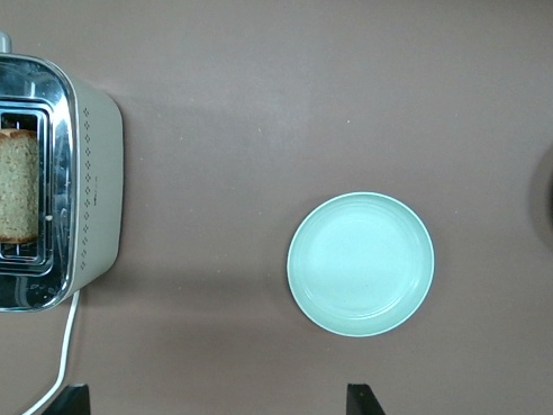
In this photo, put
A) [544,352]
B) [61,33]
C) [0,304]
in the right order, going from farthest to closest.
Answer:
[544,352] → [61,33] → [0,304]

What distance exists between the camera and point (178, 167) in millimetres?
588

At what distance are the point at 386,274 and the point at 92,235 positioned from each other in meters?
0.389

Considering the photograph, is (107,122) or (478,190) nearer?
(107,122)

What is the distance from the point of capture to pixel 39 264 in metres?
0.409

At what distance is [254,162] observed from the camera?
0.595m

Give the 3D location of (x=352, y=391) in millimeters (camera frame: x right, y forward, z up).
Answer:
(25, 144, -62)

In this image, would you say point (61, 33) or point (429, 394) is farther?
point (429, 394)

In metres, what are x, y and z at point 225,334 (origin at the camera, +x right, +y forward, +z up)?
(-0.073, 0.610, -0.181)

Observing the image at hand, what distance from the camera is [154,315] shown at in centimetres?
60.0

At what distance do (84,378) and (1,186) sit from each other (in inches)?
13.77

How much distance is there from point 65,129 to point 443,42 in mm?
487

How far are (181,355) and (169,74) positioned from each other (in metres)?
0.390

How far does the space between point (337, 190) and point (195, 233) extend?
205 millimetres

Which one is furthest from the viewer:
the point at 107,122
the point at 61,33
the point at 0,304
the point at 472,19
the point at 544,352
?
the point at 544,352

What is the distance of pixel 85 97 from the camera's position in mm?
440

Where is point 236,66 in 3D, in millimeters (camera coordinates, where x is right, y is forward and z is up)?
(-54, 584, 186)

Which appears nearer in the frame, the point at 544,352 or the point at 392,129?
the point at 392,129

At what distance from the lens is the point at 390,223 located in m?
0.607

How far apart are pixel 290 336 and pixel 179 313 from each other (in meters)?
0.162

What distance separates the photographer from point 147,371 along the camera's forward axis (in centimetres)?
60.6

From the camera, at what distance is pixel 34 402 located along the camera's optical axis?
0.596m

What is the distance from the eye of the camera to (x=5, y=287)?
40.6 cm
